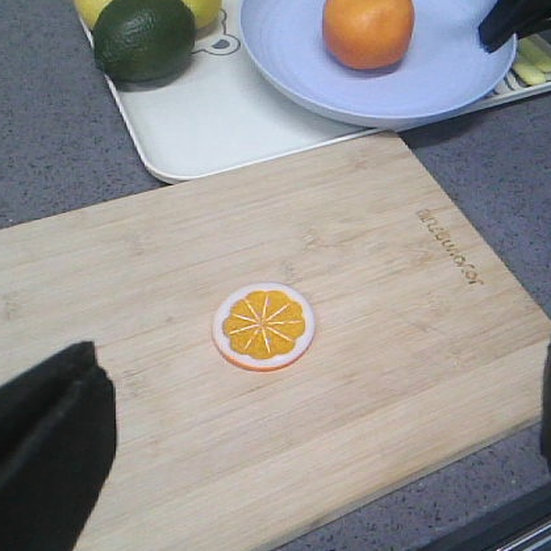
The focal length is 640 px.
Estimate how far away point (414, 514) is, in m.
0.312
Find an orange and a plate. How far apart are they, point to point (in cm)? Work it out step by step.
Orange: at (368, 12), depth ≈ 51.3 cm
Plate: at (445, 72), depth ≈ 55.4 cm
Offset in the image plane ≈ 7.6 cm
Depth offset = 55.4 − 51.3 = 4.1 cm
Straight-line distance = √(offset in the image plane² + depth offset²) = √(7.6² + 4.1²) = 8.6 cm
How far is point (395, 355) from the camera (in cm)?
36.1
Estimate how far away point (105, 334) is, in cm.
35.5
